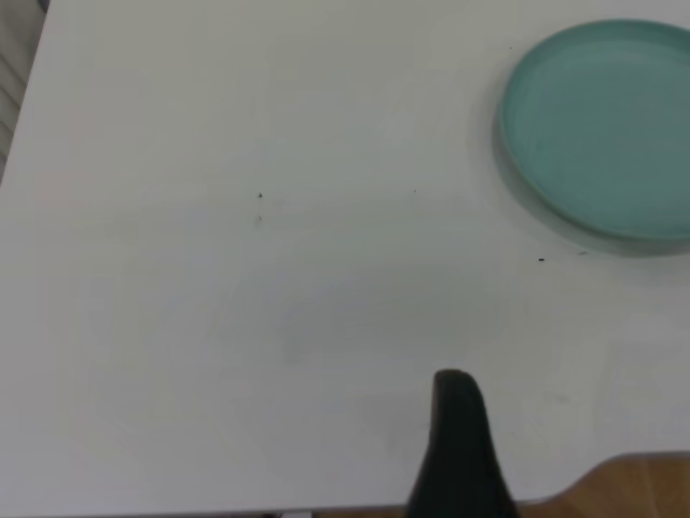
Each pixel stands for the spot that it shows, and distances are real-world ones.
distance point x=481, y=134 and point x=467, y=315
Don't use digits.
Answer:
One hundred fifty-three millimetres.
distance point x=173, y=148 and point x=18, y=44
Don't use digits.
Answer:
Three hundred two millimetres.
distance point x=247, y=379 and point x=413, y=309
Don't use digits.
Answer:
One hundred twenty-one millimetres.
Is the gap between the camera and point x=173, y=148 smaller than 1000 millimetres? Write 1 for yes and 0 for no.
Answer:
1
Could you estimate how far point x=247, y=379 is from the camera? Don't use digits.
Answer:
Four hundred thirty-eight millimetres.
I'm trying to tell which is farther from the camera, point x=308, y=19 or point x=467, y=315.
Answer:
Point x=308, y=19.
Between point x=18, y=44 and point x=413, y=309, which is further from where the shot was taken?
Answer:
Point x=18, y=44.
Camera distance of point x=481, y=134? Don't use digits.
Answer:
Five hundred fourteen millimetres.
